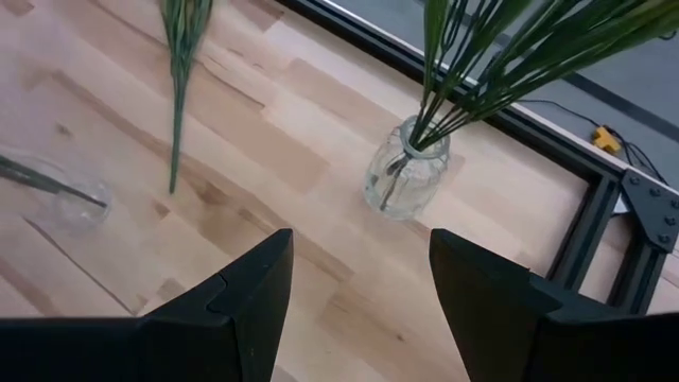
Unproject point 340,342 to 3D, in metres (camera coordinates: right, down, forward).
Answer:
(0.002, 0.132, 0.294)

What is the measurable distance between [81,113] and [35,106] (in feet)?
0.17

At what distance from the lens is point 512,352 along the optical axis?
0.222ft

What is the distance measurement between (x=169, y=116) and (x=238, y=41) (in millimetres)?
118

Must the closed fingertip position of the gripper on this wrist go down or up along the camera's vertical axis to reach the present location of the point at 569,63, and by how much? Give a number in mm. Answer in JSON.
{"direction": "up", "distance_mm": 78}

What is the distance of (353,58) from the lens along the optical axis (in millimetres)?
395

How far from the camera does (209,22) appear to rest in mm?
408

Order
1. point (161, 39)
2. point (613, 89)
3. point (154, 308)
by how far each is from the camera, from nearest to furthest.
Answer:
point (154, 308) < point (161, 39) < point (613, 89)

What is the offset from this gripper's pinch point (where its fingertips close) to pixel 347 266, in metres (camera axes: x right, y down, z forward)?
(-0.002, 0.054, 0.207)

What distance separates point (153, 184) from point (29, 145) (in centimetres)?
14.1

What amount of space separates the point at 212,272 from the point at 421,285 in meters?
0.19

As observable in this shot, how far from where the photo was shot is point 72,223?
0.32 m

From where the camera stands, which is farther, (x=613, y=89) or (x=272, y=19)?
(x=613, y=89)

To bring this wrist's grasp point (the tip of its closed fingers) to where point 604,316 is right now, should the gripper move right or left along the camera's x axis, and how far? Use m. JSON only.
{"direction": "right", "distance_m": 0.034}

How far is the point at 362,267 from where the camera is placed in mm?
316

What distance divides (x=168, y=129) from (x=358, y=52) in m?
0.23

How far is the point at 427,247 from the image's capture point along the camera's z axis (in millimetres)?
324

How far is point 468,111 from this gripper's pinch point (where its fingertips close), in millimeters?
141

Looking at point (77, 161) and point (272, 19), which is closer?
point (77, 161)

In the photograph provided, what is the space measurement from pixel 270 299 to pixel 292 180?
27.1cm

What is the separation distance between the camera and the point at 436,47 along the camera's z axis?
0.18m

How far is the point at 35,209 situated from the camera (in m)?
0.33

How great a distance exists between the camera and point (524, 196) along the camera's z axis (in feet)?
1.13

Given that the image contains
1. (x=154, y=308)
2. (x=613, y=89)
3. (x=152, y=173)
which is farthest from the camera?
(x=613, y=89)

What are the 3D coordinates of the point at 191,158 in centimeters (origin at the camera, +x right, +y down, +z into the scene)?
(-14.8, -3.0, 34.8)

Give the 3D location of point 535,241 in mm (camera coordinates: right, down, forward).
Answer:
(190, 51, 329)
